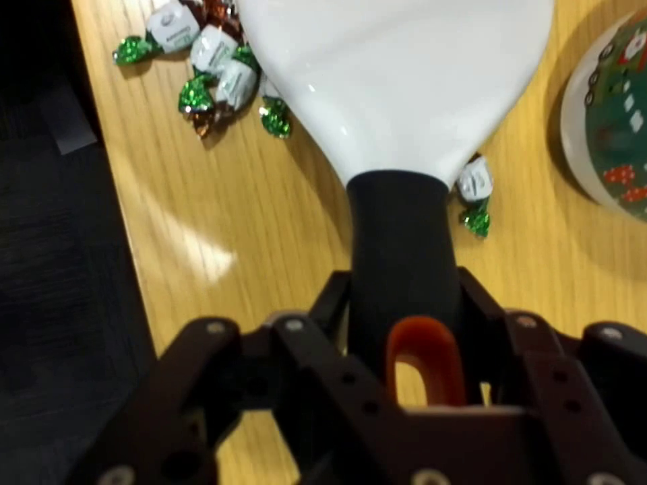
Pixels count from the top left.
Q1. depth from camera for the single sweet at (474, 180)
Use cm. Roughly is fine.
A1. 27

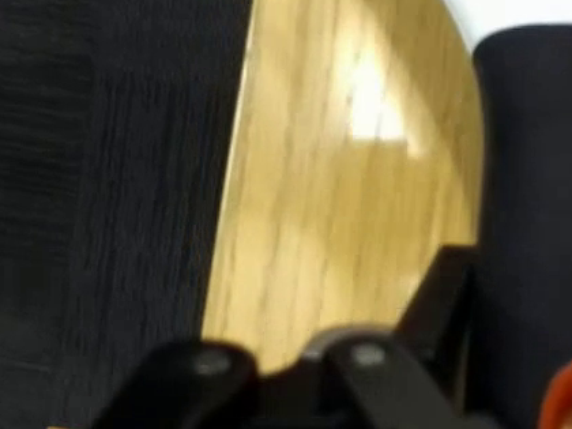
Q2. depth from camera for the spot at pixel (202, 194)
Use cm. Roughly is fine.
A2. 104

